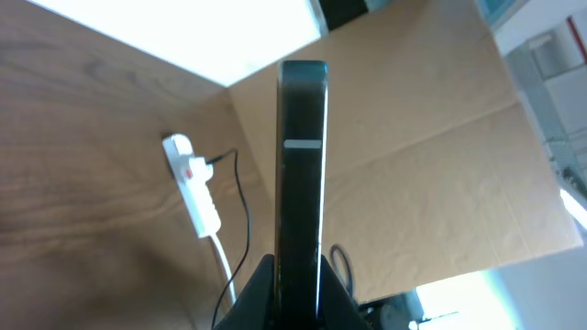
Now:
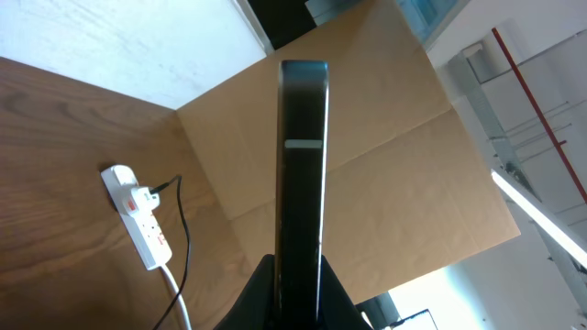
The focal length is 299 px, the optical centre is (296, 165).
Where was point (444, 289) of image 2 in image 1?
[480, 291]
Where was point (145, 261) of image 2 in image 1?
[197, 228]
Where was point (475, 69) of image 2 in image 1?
[540, 62]
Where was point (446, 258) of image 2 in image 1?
[492, 260]
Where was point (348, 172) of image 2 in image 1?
[395, 161]
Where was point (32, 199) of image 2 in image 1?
[107, 159]
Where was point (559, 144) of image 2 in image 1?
out of view
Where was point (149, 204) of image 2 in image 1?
[204, 174]
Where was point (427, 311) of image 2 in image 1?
[457, 313]
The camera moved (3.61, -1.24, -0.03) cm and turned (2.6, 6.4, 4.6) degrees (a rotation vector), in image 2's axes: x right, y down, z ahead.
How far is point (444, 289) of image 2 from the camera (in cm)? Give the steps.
In image 1: (480, 291)
Lens distortion: small
With the camera's turn undone = (480, 291) rotated by (-2.6, -6.4, -4.6) degrees = (449, 286)
Disparity in x = 449 - 444 = 5 px, too small to triangulate
Depth by eye ≈ 350.8 cm
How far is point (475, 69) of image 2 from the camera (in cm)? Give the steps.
In image 1: (540, 62)
Lens distortion: small
With the camera's turn undone = (540, 62) rotated by (-2.6, -6.4, -4.6) degrees = (478, 68)
Disparity in x = 478 - 475 = 3 px, too small to triangulate
Depth by eye ≈ 319.5 cm
